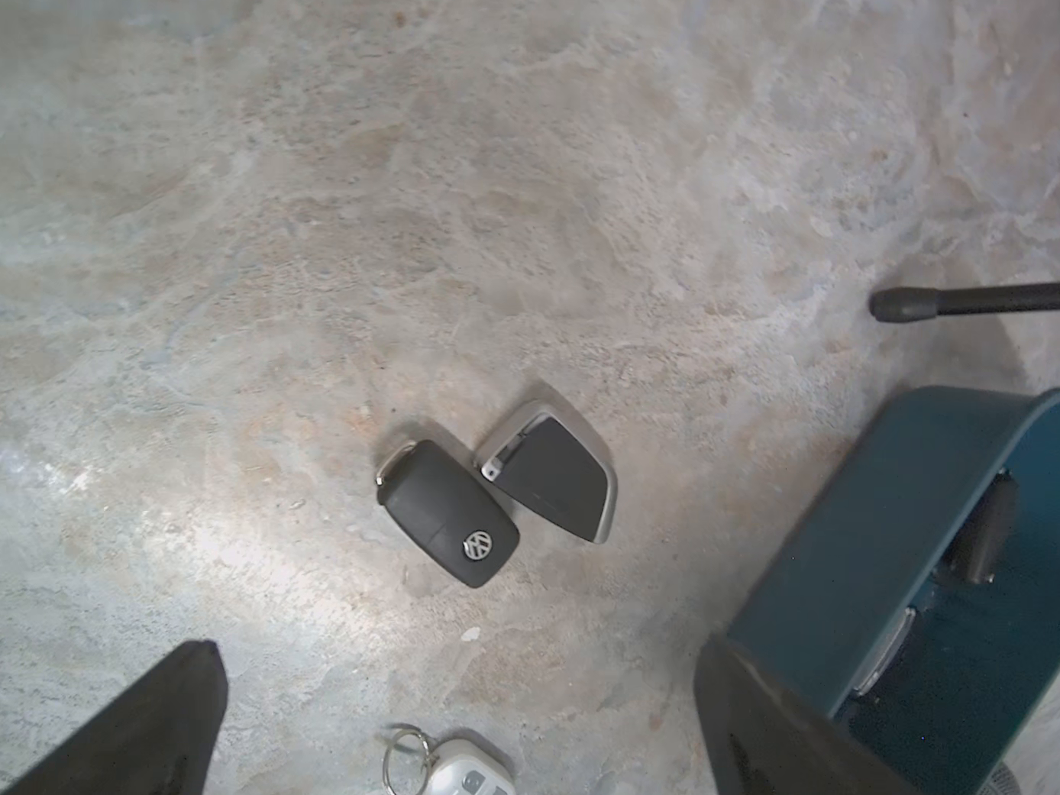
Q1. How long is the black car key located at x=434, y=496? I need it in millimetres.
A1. Probably 64 millimetres.

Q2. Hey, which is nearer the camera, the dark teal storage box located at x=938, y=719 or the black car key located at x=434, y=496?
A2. That's the black car key.

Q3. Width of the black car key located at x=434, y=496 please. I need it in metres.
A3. I'd put it at 0.032 metres.

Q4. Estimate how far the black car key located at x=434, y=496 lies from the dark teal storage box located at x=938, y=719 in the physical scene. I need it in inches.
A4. Estimated: 14.0 inches.

